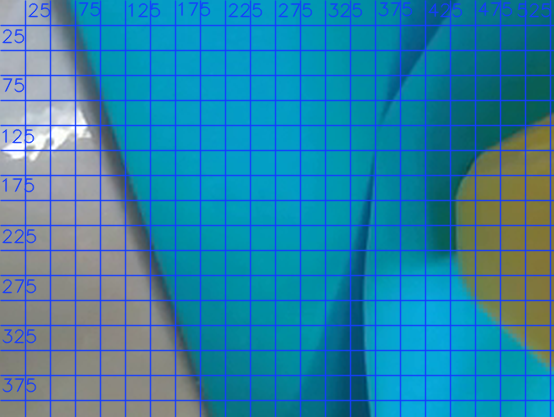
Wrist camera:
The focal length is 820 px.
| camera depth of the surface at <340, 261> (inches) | 3.4 |
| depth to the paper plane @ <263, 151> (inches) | 3.2 |
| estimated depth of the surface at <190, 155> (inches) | 3.1 |
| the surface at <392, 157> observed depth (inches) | 3.6 |
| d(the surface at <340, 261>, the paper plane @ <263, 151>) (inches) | 0.6 |
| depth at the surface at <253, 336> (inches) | 3.2 |
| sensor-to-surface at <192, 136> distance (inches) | 3.1 |
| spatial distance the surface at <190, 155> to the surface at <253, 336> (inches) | 0.8 |
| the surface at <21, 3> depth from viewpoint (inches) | 2.8 |
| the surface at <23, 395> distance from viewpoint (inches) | 2.9 |
